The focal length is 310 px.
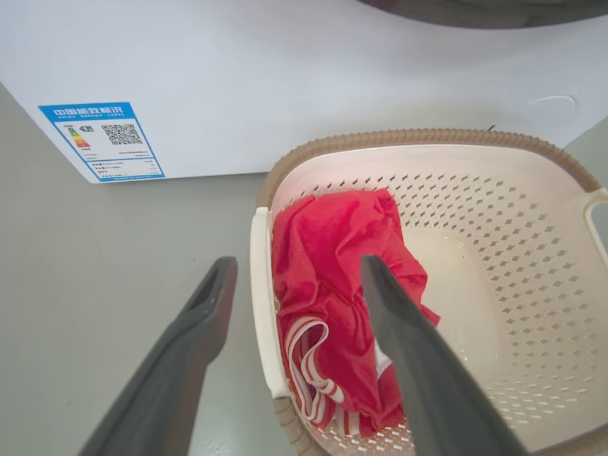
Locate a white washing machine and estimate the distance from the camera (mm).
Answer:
(279, 75), 232 mm

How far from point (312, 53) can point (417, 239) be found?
0.247 m

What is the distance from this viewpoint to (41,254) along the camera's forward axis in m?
0.324

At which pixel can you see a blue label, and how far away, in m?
(100, 140), 0.274 m

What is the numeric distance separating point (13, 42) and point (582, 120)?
527 millimetres

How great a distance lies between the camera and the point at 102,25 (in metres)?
0.178

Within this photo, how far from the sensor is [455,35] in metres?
0.213

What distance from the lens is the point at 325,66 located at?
0.228 meters

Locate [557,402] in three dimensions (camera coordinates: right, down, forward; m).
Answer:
(0.205, 0.142, 0.245)

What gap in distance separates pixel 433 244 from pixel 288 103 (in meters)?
0.242

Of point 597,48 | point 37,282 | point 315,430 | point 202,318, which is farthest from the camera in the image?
point 37,282

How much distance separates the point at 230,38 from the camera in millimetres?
198

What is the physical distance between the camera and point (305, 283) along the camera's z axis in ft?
0.770

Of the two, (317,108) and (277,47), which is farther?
(317,108)

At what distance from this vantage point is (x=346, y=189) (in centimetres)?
29.2

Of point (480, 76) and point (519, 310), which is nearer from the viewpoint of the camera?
point (480, 76)

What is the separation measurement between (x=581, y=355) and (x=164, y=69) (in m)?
0.413

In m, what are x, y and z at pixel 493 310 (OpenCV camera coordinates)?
(0.216, 0.094, 0.352)

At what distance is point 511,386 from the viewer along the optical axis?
0.967ft
